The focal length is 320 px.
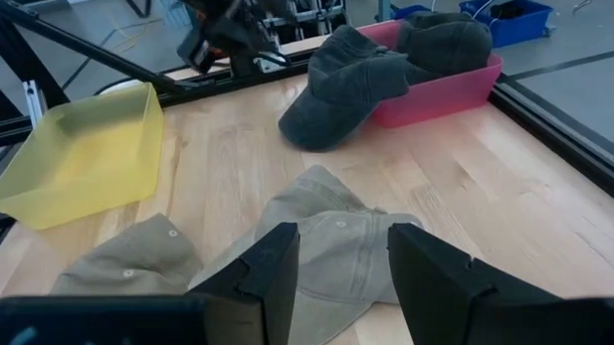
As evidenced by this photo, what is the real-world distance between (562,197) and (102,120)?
737 millimetres

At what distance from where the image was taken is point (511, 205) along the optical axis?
345mm

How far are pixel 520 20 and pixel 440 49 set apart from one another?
241.8cm

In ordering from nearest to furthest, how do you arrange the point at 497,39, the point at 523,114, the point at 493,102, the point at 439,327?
1. the point at 439,327
2. the point at 523,114
3. the point at 493,102
4. the point at 497,39

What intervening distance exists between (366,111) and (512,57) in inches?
93.46

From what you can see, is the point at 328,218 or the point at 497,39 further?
the point at 497,39

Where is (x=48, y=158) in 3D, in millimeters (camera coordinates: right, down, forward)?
(-428, -23, 533)

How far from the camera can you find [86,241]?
0.41 m

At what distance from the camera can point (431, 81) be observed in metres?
0.47

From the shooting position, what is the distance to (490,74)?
1.474 feet

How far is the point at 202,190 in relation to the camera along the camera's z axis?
44.9 cm

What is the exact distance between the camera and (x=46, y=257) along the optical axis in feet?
1.32

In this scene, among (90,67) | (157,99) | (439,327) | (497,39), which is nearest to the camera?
(439,327)

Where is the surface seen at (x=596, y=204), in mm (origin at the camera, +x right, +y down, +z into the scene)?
(303, 33, 328)

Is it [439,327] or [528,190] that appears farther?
[528,190]

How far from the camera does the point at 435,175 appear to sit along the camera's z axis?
1.305 feet

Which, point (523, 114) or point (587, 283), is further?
point (523, 114)

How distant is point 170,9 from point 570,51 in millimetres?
2882

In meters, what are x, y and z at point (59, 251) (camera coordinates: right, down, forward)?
(-0.315, 0.100, 0.407)

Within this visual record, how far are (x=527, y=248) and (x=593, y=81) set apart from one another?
7.384 feet

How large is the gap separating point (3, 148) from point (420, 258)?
859 millimetres

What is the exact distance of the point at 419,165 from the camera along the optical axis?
0.41 meters

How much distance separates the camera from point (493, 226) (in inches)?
13.02
